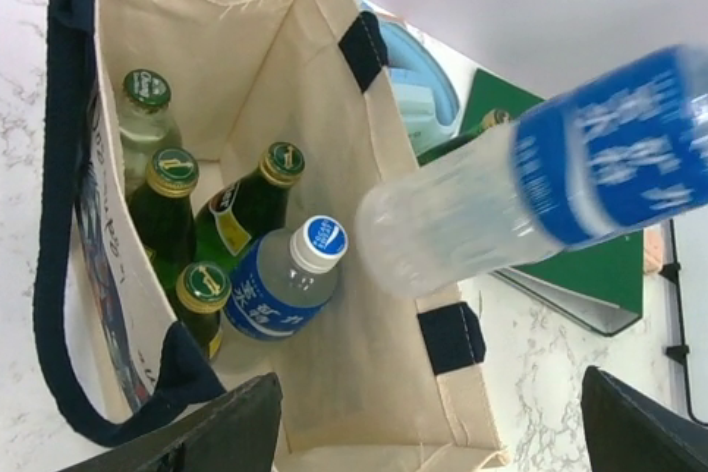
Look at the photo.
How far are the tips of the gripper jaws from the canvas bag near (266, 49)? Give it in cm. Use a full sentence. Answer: The distance separating the canvas bag from the fingertips is 35.7cm.
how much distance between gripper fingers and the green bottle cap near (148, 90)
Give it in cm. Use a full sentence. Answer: The distance separating the green bottle cap near (148, 90) from the fingertips is 31.5cm.
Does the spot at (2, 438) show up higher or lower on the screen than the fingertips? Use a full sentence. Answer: The spot at (2, 438) is lower in the photo.
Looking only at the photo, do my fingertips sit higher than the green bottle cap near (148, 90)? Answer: No.
